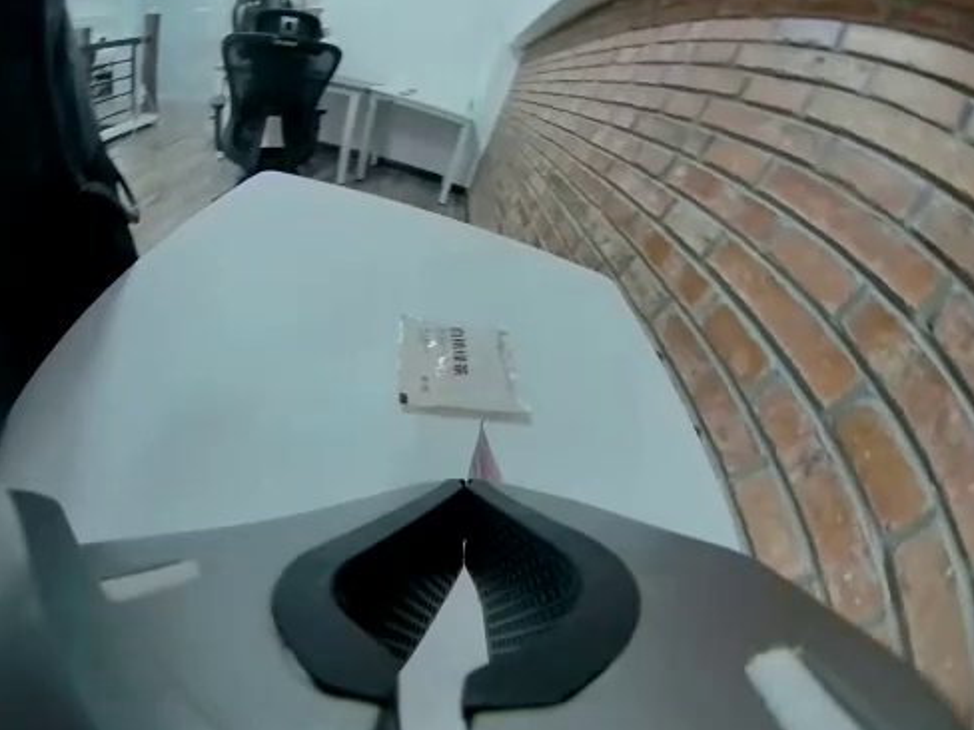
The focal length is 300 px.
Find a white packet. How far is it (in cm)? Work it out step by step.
Position in the image: (448, 367)
Edges: (399, 362), (514, 371)
Size in the image = √((514 − 399)² + (371 − 362)²) = 115 px
Actual size ≈ 9.1 cm
Depth = focal length × actual size ÷ size in the image = 300 × 9.1 ÷ 115 = 23.7 cm
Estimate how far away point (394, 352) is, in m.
0.221
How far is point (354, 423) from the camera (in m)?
0.173
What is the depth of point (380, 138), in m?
2.403
